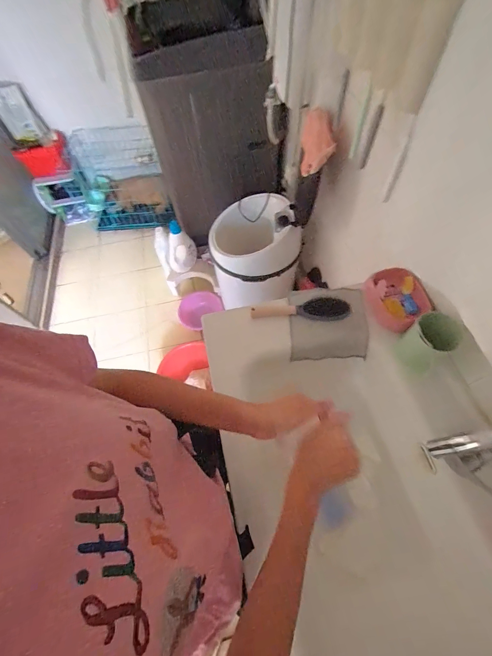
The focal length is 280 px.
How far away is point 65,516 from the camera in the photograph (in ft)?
0.651

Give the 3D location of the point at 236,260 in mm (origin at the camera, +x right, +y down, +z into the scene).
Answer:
(-40, -269, 1130)

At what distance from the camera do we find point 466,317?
3.441 feet

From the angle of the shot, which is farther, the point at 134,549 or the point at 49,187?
the point at 49,187

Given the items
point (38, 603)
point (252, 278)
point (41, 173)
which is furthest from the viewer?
point (41, 173)

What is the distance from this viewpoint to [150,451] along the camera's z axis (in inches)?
12.09

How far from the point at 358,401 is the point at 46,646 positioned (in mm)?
591

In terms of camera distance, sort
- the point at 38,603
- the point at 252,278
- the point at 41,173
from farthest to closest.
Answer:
the point at 41,173, the point at 252,278, the point at 38,603

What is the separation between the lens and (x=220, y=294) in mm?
1554

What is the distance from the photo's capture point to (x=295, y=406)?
38.3 cm

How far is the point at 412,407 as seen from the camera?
576mm

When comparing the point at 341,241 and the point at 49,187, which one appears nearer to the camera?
the point at 341,241

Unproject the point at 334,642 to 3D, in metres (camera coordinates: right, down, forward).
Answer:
(0.134, 0.473, 0.427)

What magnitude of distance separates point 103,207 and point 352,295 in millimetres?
1837

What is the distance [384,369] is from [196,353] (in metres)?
0.994

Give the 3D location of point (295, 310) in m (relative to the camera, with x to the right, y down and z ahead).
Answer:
(0.116, -0.042, 0.670)

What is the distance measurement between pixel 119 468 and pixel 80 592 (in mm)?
83

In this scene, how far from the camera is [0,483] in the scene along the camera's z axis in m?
0.184

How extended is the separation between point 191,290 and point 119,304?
63.6cm

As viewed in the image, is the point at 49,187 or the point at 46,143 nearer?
the point at 46,143

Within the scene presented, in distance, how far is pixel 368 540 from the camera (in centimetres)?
51.5

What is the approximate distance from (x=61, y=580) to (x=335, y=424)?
1.010 ft

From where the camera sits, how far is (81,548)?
0.196 meters
